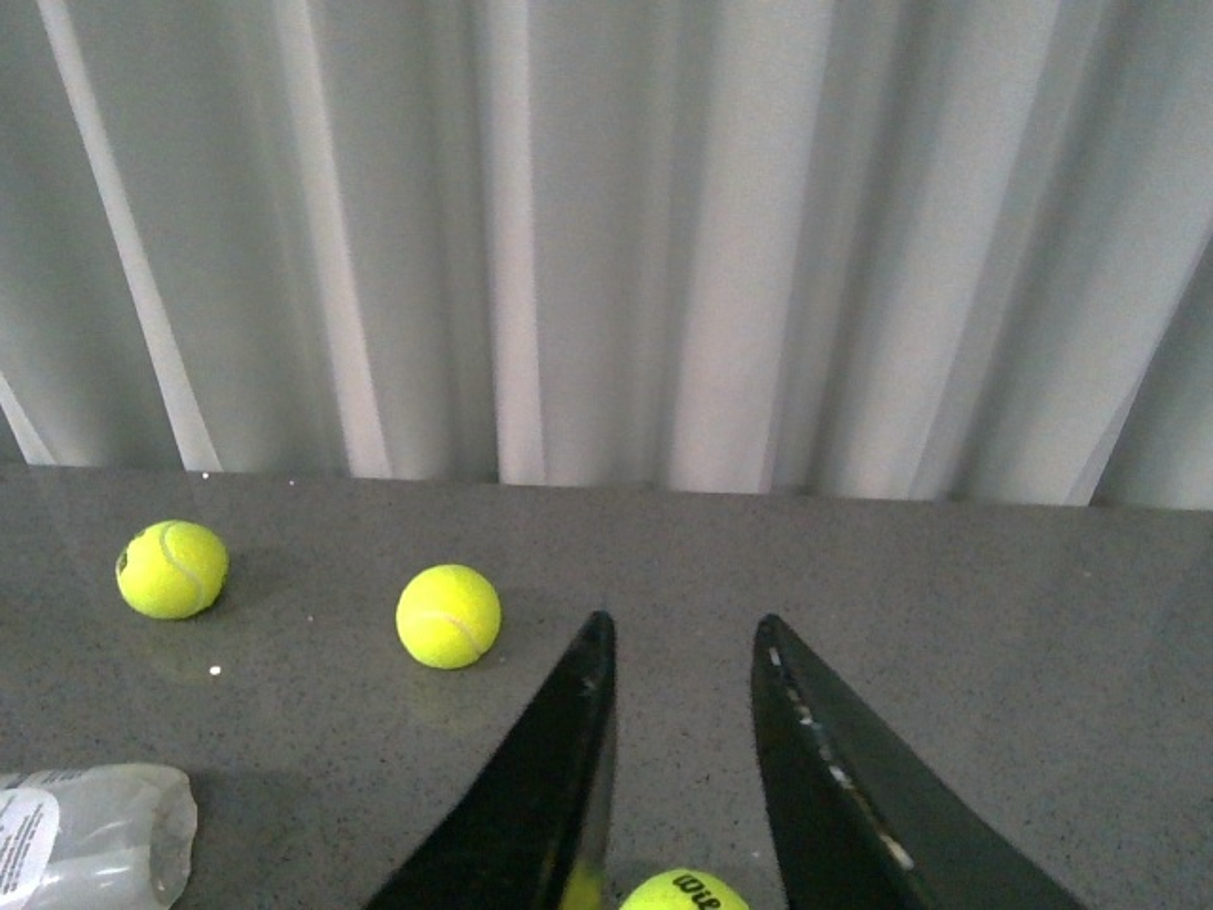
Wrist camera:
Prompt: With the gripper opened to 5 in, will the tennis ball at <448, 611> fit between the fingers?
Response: yes

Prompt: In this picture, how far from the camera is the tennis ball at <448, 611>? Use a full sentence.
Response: Seen from the camera, the tennis ball at <448, 611> lies at a depth of 18.6 in.

